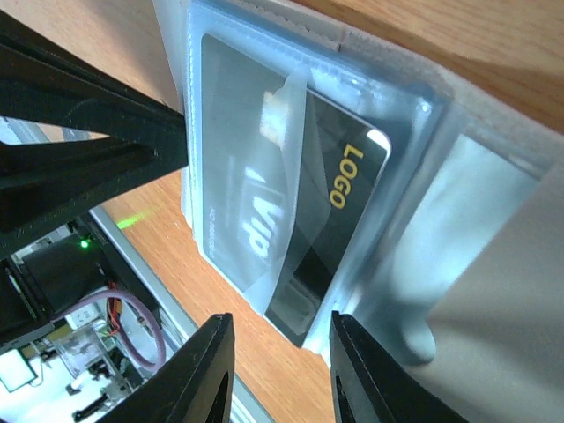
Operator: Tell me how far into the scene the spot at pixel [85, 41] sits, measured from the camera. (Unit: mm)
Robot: I'd say 166 millimetres.
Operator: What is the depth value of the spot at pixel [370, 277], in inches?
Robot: Close to 3.2 inches.
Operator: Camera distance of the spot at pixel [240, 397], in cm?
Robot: I'd estimate 25.4 centimetres.
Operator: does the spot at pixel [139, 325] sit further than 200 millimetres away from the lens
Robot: yep
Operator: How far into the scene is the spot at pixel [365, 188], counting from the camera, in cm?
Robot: It's about 6.7 centimetres away.
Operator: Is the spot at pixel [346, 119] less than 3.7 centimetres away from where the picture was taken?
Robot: nope
